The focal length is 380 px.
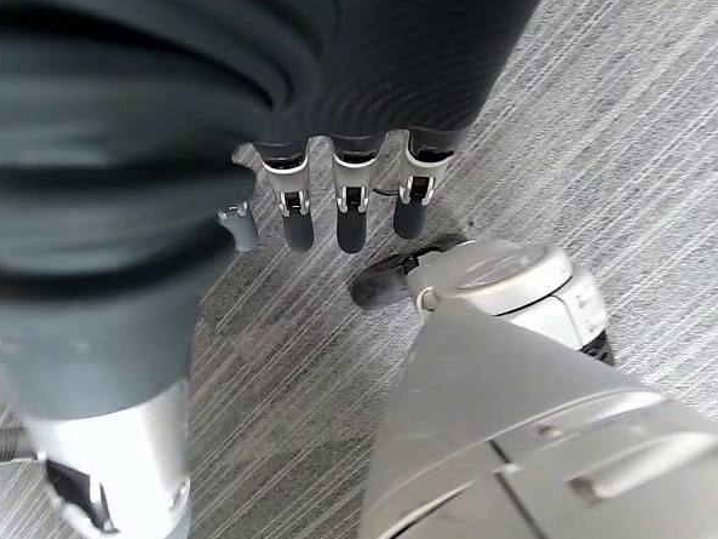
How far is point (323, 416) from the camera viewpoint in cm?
62.3

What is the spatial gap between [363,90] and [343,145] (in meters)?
0.072

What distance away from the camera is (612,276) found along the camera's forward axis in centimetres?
53.2

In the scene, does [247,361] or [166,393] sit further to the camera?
[247,361]

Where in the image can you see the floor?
(641, 121)

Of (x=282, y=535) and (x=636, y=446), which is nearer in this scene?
(x=636, y=446)

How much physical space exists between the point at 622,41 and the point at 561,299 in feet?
1.409

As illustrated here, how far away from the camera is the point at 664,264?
0.521m

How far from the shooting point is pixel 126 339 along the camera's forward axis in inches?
1.95

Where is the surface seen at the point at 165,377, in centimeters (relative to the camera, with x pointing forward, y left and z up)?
(6.0, 3.2, -1.8)

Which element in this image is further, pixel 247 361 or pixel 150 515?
pixel 247 361

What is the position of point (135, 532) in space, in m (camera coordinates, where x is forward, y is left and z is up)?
(0.065, 0.041, -0.048)

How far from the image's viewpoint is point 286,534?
676 mm

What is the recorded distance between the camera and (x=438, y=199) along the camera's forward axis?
545mm

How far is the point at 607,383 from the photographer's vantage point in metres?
0.142

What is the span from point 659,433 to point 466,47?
11.6cm

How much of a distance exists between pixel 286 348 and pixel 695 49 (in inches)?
25.73

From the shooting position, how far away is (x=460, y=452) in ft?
0.439
